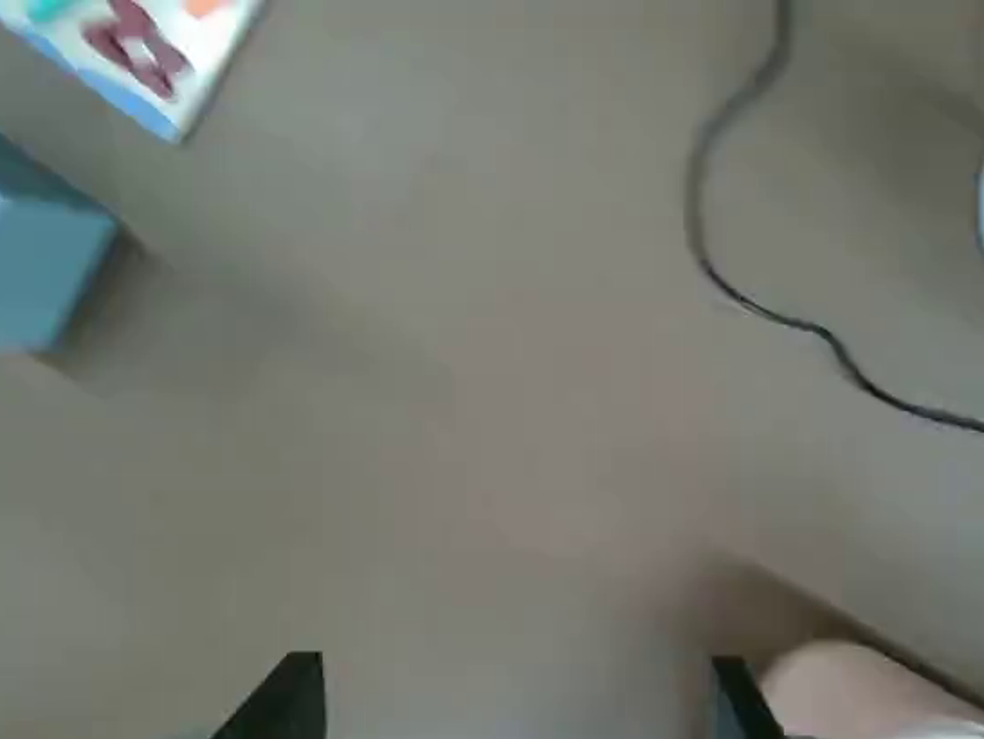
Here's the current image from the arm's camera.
sideways offset the block at pixel (31, 271) vs gripper
In metres, please. Reply in plain English.
Answer:
That's 0.264 m to the left.
What forward advance puts the fingertips level with the block at pixel (31, 271)? In metres, please. Reply in plain English.
Answer:
Looks like 0.210 m.
